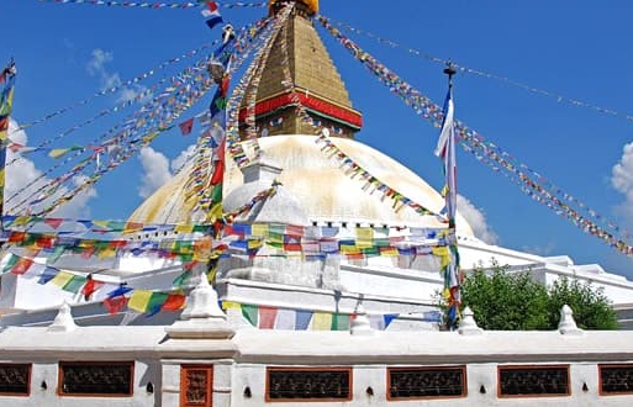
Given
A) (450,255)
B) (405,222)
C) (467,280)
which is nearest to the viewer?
(450,255)

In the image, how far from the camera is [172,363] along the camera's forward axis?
337 inches

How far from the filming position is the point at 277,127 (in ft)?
130

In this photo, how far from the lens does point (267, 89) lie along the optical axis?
135 ft

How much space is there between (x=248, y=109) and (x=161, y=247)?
595cm

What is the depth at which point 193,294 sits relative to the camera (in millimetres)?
8953

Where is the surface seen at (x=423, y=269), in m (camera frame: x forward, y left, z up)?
(29.52, -4.46, -2.74)

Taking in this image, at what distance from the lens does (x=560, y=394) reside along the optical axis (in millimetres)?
9862

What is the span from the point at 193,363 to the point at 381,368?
2.41m

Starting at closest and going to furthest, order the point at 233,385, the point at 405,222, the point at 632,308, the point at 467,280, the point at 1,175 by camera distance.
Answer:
the point at 233,385 → the point at 1,175 → the point at 467,280 → the point at 632,308 → the point at 405,222

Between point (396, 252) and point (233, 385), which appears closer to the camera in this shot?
point (233, 385)

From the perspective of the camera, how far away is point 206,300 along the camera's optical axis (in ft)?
29.1

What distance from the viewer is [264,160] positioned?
23833 mm

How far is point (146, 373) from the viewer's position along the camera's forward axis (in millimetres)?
8801

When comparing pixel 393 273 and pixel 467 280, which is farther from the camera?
pixel 393 273

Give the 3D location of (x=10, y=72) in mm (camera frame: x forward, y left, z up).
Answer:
(14312, 6201, 2663)

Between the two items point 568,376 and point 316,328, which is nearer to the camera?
point 568,376

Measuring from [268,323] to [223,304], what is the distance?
140 centimetres

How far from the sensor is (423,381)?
367 inches

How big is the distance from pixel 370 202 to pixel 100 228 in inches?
644

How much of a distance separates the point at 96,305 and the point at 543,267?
54.3 feet

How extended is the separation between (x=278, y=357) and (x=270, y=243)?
324 inches

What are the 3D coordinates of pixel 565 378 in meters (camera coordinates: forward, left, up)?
(9.92, -3.48, -2.44)
